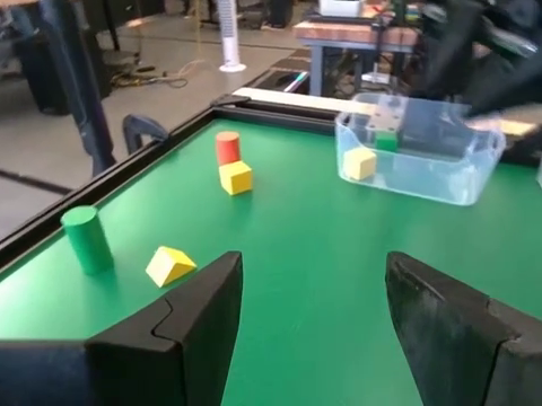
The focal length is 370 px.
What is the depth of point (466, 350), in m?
0.07
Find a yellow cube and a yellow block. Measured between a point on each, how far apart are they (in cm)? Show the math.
Yellow cube: pixel (171, 265), depth ≈ 34.2 cm
Yellow block: pixel (358, 158), depth ≈ 46.1 cm
Difference in the image plane ≈ 23.0 cm
Depth difference = 46.1 - 34.2 = 11.9 cm
Total distance = sqrt(difference in the image plane^2 + depth difference^2) = sqrt(23.0^2 + 11.9^2) = 25.9 cm
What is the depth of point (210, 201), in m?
0.46
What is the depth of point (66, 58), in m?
1.57
